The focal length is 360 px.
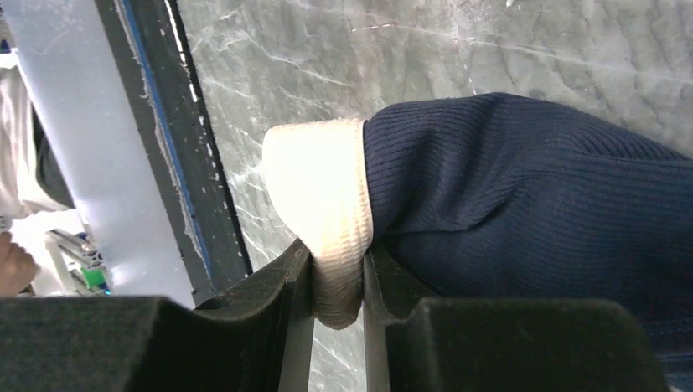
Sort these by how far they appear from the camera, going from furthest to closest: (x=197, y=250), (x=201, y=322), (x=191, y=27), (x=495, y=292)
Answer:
(x=197, y=250) → (x=191, y=27) → (x=495, y=292) → (x=201, y=322)

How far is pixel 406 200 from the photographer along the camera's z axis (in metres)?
0.114

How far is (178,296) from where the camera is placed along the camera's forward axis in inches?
16.56

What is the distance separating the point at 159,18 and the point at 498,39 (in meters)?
0.238

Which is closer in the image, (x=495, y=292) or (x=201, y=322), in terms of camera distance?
(x=201, y=322)

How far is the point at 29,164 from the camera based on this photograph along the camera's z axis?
813mm

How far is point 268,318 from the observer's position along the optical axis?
71 mm

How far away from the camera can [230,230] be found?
0.286 m

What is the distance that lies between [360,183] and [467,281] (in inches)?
1.85

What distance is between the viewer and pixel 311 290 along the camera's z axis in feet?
0.417

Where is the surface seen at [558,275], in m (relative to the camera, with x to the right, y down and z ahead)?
(0.061, 0.023, 0.104)

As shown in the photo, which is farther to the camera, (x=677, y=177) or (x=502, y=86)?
(x=502, y=86)

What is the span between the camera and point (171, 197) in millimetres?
334

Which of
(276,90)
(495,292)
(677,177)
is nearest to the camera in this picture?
(677,177)

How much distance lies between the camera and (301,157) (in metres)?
0.118

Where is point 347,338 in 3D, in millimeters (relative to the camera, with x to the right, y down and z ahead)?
(1, 90, 229)

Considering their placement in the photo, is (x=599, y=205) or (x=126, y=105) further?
(x=126, y=105)

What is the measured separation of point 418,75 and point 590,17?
58 mm

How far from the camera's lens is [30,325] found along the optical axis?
0.108 ft

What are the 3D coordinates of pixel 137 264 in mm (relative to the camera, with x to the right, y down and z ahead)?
(-283, 93, 496)

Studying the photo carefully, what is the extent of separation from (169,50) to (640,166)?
0.280 m

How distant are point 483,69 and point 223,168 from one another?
19.6 cm
